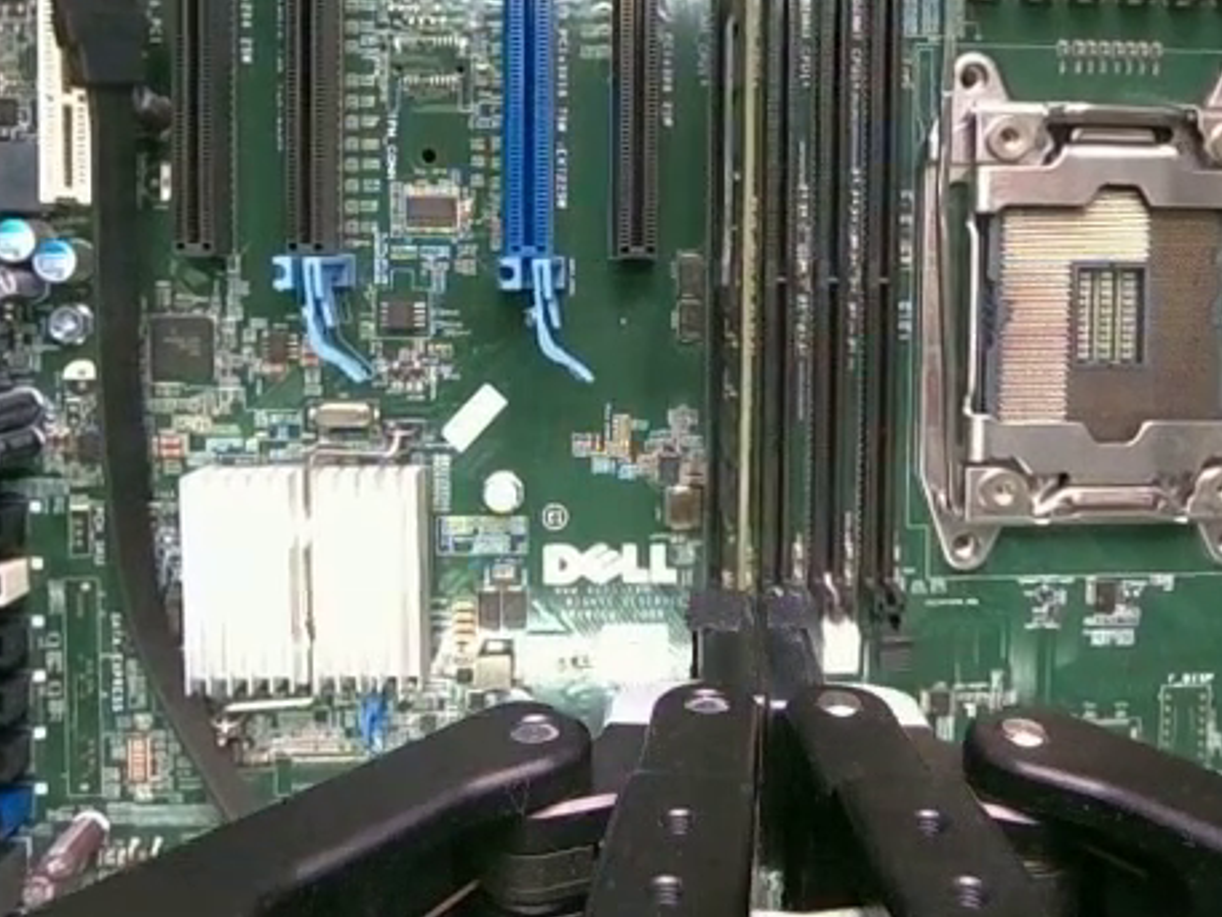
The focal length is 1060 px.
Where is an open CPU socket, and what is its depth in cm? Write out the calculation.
Location: (1111, 306)
Opposite edges: (1101, 104), (1104, 521)
Apparent size = sqrt((1104 - 1101)^2 + (521 - 104)^2) = 417 px
True size: about 8.3 cm
Distance from the camera = focal length * true size / apparent size = 1060 * 8.3 / 417 = 21.1 cm
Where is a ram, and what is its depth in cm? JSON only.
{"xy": [750, 185], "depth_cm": 20.4}
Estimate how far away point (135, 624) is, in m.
0.194
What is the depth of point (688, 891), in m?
0.075
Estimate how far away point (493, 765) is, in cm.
9.4
